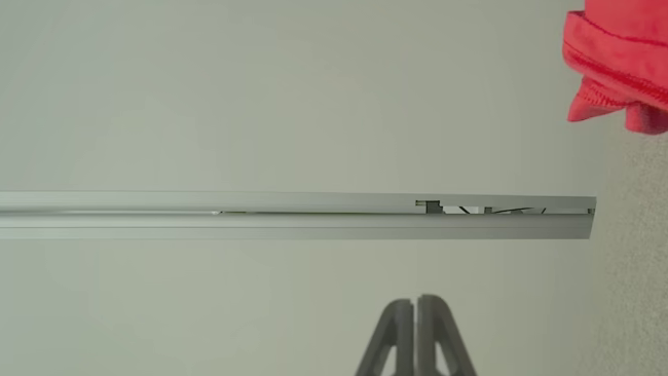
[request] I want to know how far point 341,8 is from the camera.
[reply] 0.682 m, roughly.
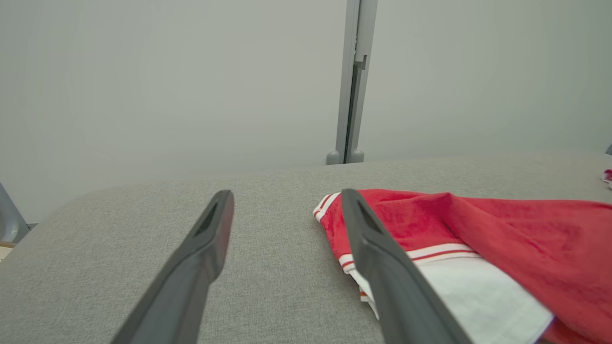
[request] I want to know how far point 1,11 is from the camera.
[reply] 0.515 m, roughly.
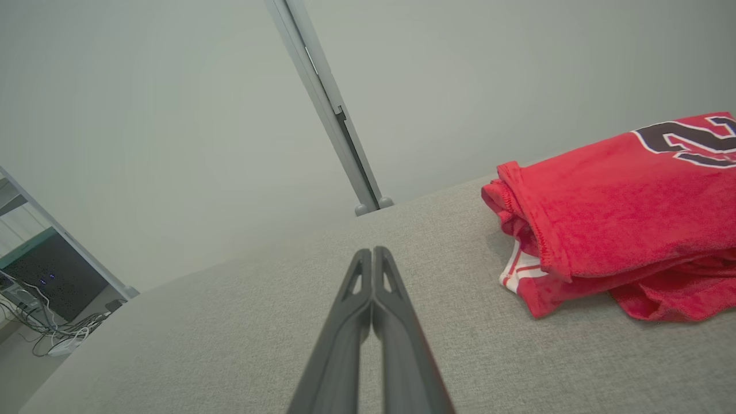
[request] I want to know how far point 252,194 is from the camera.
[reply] 0.834 m, roughly.
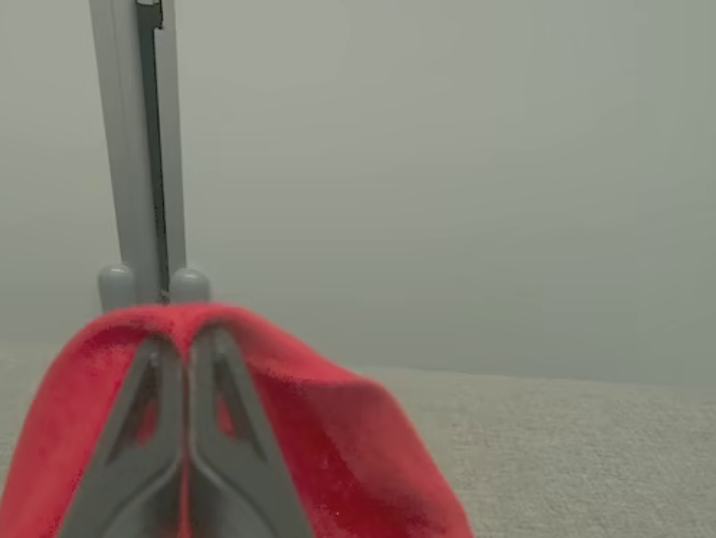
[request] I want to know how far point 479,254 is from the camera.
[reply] 0.690 m, roughly.
